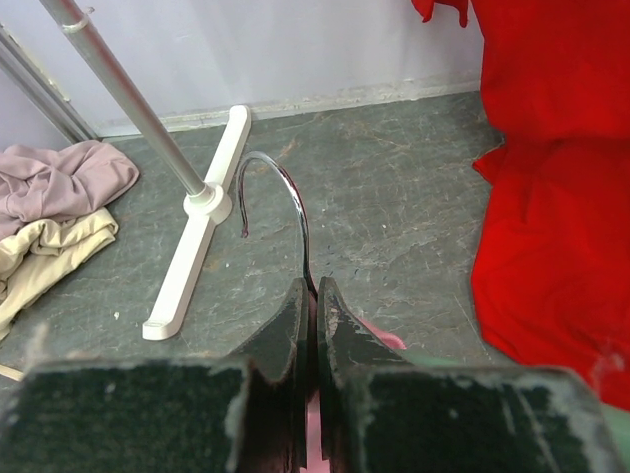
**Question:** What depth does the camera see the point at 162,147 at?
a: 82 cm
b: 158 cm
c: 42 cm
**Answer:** c

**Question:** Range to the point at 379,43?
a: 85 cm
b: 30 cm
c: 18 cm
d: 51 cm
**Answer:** d

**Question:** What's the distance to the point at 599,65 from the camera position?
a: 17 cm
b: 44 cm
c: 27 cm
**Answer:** c

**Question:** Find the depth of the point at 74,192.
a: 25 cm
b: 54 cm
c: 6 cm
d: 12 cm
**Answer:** b

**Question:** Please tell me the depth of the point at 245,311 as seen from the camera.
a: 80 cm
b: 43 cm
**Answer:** b

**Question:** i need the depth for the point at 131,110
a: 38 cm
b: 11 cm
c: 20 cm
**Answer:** a

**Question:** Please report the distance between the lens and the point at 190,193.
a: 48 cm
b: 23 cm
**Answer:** a

